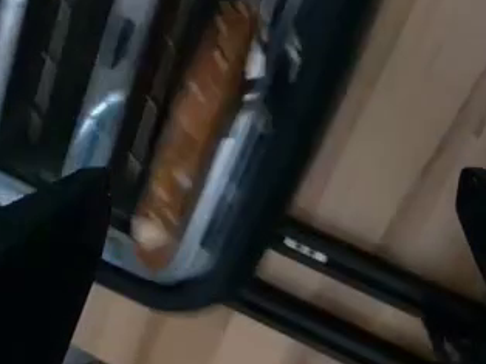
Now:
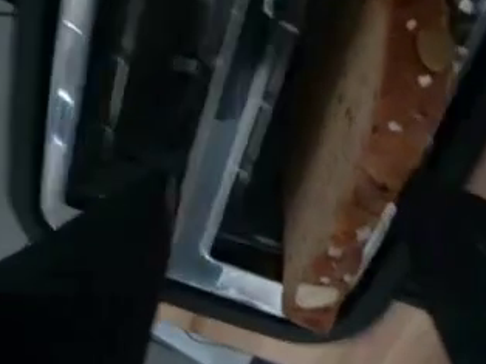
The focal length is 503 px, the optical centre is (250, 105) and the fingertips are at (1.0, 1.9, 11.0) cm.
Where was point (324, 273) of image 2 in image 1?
[150, 206]
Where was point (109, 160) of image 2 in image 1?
[35, 144]
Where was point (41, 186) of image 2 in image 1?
out of view
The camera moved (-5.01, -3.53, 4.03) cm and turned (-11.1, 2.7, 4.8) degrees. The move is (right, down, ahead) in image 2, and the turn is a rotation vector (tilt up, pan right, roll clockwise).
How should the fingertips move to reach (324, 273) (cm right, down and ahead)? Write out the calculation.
Match in image 1: (150, 206)
Lens distortion: small
With the camera's turn undone = (150, 206) rotated by (11.1, -2.7, -4.8) degrees = (132, 117)
Shift in x = 132 - 324 = -192 px
Pixels from centre = 132 - 250 = -118 px
Depth = (focal length · move right - pixels from centre · move ahead) / shift = (503 · (-5.01) - (-118) · 4.03) / (-192) = (-2520.03 - (-475.54)) / (-192) = -2044.49 / (-192) = 10.6 cm
Right of the camera = (x - centre x) · depth / focal length = (324 - 250) · 10.6 / 503 = 1.6 cm
Down from the camera = (y - centre y) · depth / focal length = (273 - 105) · 10.6 / 503 = 3.5 cm
From the fingertips = (right, down, depth) - fingertips = (1.6, 3.5, 10.6) - (1.0, 1.9, 11.0) = (0.6, 1.6, -0.4) cm
Between the fingers? maybe
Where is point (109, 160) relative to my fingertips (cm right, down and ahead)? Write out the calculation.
Match in image 1: (35, 144)
Lens distortion: small
With the camera's turn undone = (35, 144) rotated by (11.1, -2.7, -4.8) degrees = (6, 65)
Shift in x = 6 - 109 = -103 px
Pixels from centre = 6 - 250 = -244 px
Depth = (focal length · move right - pixels from centre · move ahead) / shift = (503 · (-5.01) - (-244) · 4.03) / (-103) = (-2520.03 - (-983.32)) / (-103) = -1536.71 / (-103) = 14.9 cm
Right of the camera = (x - centre x) · depth / focal length = (109 - 250) · 14.9 / 503 = -4.2 cm
Down from the camera = (y - centre y) · depth / focal length = (160 - 105) · 14.9 / 503 = 1.6 cm
From the fingertips = (right, down, depth) - fingertips = (-4.2, 1.6, 14.9) - (1.0, 1.9, 11.0) = (-5.2, -0.3, 3.9) cm
Between the fingers? no
